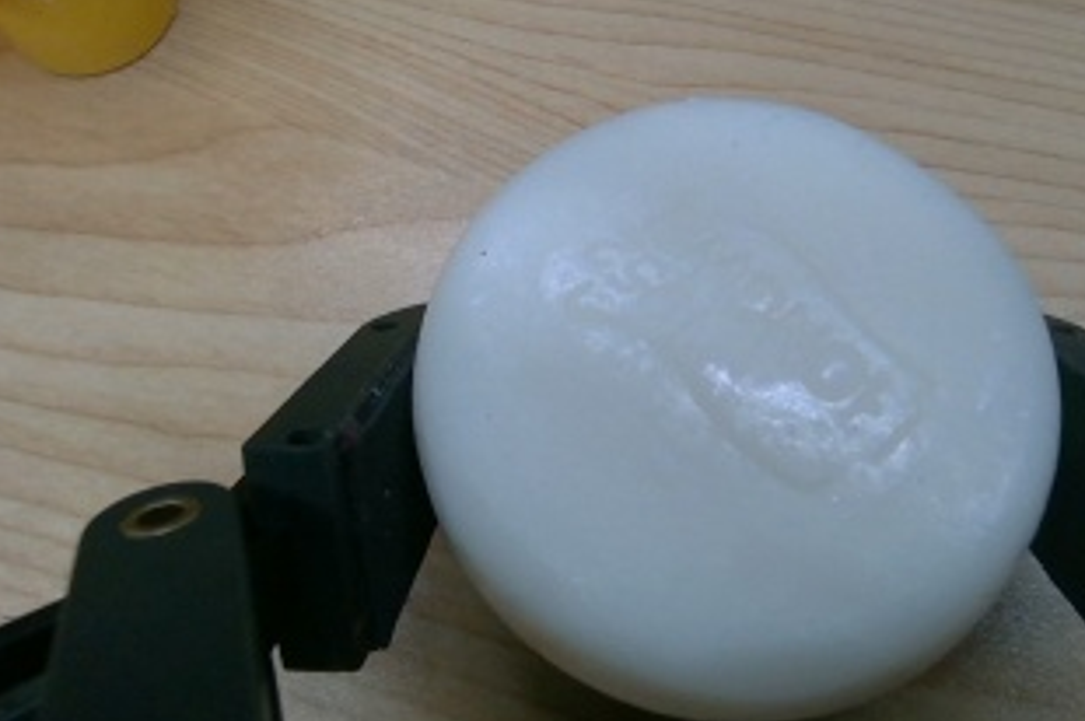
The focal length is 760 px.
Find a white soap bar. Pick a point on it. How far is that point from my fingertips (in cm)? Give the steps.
Where the fingertips would meet: at (709, 369), depth: about 11.2 cm
White soap bar: at (736, 379), depth: about 6.7 cm
Forward = object depth - fingertip depth = 6.7 - 11.2 = -4.5 cm
Right of the fingertips: about -0.1 cm
Down from the fingertips: about -0.2 cm
Total distance = sqrt(forward^2 + right^2 + down^2) = sqrt((-4.5)^2 + (-0.1)^2 + (-0.2)^2) = 4.5 cm
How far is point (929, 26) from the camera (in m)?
0.14
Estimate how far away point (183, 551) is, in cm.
5.8
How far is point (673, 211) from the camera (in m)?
0.07
